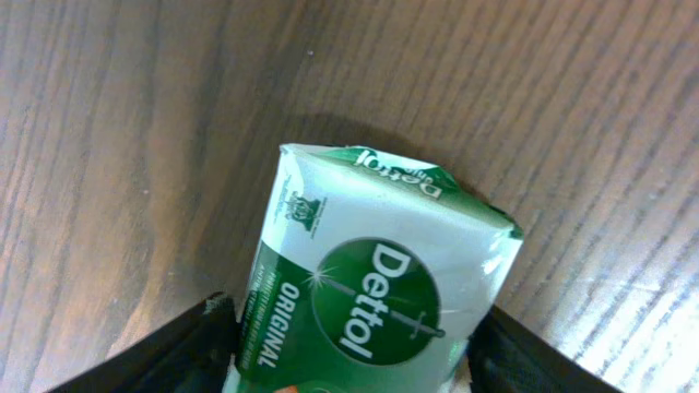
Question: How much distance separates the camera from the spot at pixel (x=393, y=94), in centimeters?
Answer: Looks like 9.8cm.

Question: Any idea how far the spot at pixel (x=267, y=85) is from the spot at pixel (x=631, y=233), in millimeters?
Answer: That's roughly 105mm.

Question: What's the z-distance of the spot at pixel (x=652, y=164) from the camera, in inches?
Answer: Roughly 3.3in.

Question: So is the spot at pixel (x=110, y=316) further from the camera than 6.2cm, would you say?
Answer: Yes.

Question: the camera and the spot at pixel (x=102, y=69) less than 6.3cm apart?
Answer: No.

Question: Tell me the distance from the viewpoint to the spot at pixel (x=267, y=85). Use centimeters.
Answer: Approximately 10.8cm.

